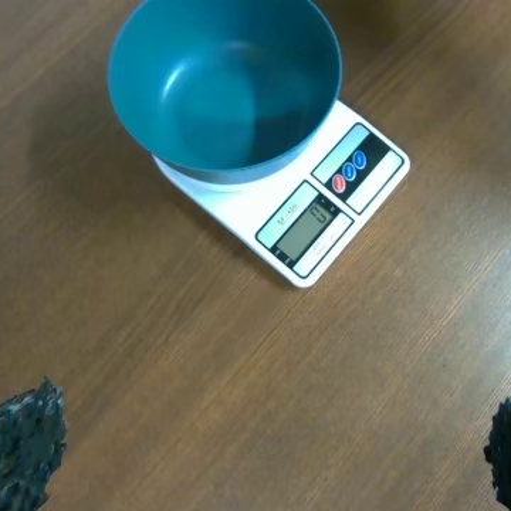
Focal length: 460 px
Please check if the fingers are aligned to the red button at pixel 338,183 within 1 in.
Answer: no
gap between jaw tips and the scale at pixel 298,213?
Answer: 11.9 in
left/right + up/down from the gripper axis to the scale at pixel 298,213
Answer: 0.5 in to the right and 2.6 in down
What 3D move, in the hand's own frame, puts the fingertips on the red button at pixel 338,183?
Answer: 1.8 in to the right, 1.8 in down and 12.4 in forward
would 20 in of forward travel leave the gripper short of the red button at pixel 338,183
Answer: no
